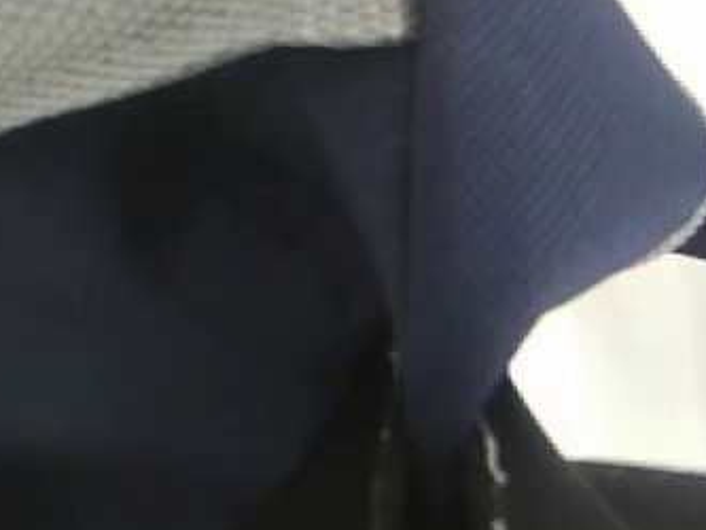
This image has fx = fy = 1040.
Input: Estimate how far the point at [425, 414] lies from the point at [435, 439] in the physical scene. Use m.
Output: 0.003m
Input: Distance from the point at [348, 488] to the point at [475, 310]?
[a] 0.094m [b] 0.044m [c] 0.020m
Output: c
Input: Identify whichever of the point at [601, 518] and the point at [425, 414] lies farther from the camera.
[a] the point at [425, 414] [b] the point at [601, 518]
Output: a
Input: distance the point at [601, 518] and the point at [437, 316]
Use m.
Output: 0.023m
Input: So is the point at [348, 488] further from the camera than 0.054m, would you say?
[a] Yes [b] No
Output: a
Input: Which of the point at [475, 310] and the point at [696, 297] is at the greater distance from the camera?
[a] the point at [475, 310] [b] the point at [696, 297]
Output: b
Input: What's the distance to the point at [437, 316] from the camera position?
[a] 0.172m [b] 0.097m
Output: b
